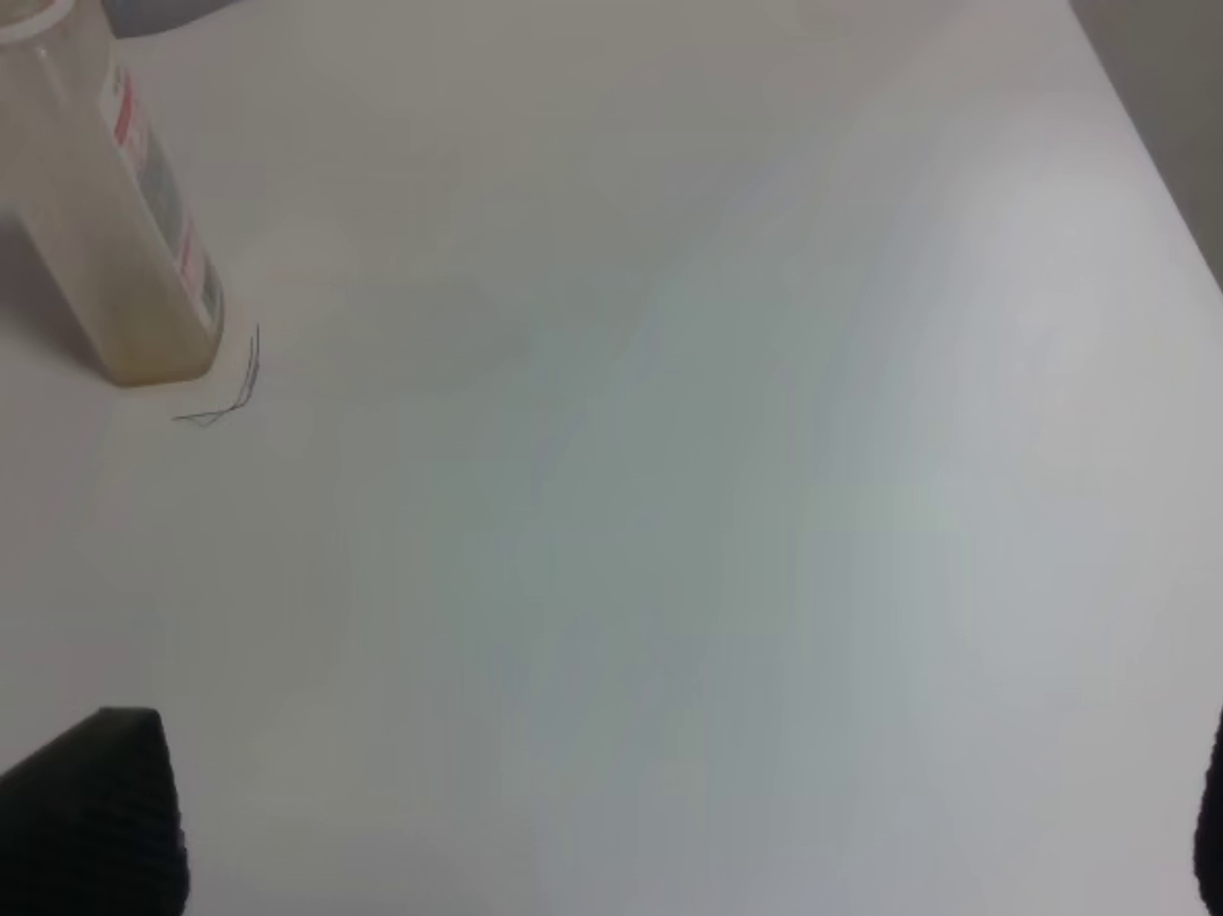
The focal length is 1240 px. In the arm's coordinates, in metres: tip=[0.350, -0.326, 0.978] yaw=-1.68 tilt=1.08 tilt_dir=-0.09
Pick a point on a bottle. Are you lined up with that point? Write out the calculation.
Bottle: pixel (90, 177)
Where the gripper would land, going straight down: below the picture
Offset right in the picture ≈ -0.187 m
Offset up in the picture ≈ 0.283 m
Picture right, in the arm's axes = (cos(yaw), sin(yaw)) = (cos(-1.68), sin(-1.68)) = (-0.109, -0.994)
Picture up, in the arm's axes = (-sin(yaw), cos(yaw)) = (0.994, -0.109)
Move = offset right × picture right + offset up × picture up = -0.187 × (-0.109, -0.994) + 0.283 × (0.994, -0.109) = (0.302, 0.155) m
Goal = tip + move = (0.350, -0.326) + (0.302, 0.155) = (0.652, -0.171) m
Length of the move = √(0.302² + 0.155²) = 0.339 m
Lined up (within 0.02 m)? 0.339 ≥ 0.02, so no
